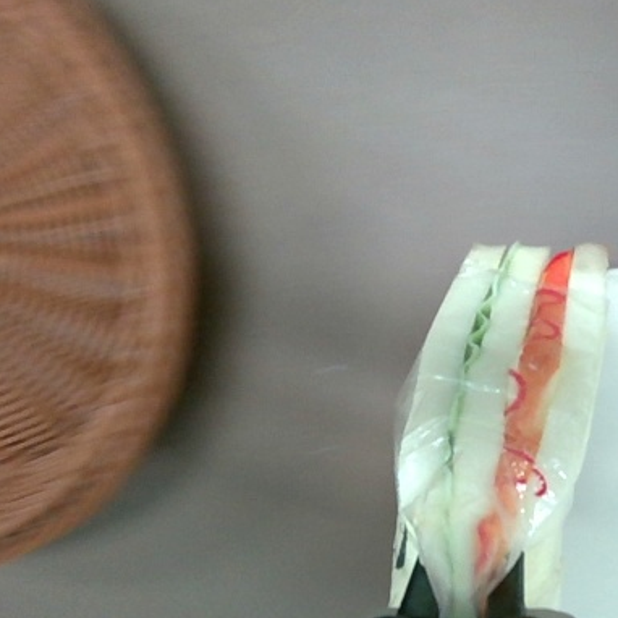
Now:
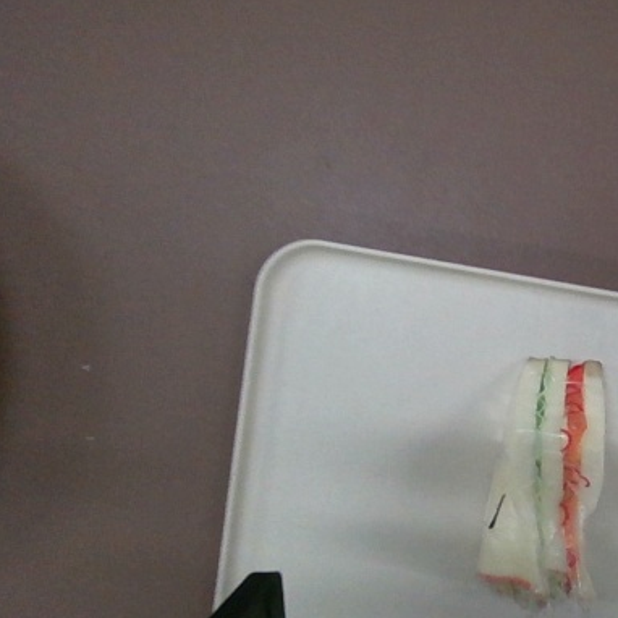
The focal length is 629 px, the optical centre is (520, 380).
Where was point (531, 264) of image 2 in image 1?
out of view
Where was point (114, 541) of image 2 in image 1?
[326, 565]
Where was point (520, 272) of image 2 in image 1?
out of view
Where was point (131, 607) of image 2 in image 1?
out of view
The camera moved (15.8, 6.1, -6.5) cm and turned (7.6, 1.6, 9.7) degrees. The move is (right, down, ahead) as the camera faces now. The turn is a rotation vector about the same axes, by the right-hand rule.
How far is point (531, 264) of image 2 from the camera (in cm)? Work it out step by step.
In image 1: out of view, so can't triangulate
Depth by eye ≈ 37.9 cm
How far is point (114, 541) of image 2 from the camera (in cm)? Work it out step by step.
In image 1: (326, 565)
Lens distortion: small
Without the rotation = (326, 565) rotated by (-7.6, -1.6, -9.7) degrees = (339, 696)
Disparity in x = 339 − 114 = 225 px
Pixels from centre = 339 − 520 = -181 px
Depth = (focal length × move right − pixels from centre × move ahead) / disparity = (629 × 15.8 − (-181) × (-6.5)) / 225 = (9938.2 − 1176.5) / 225 = 8761.7 / 225 = 38.9 cm
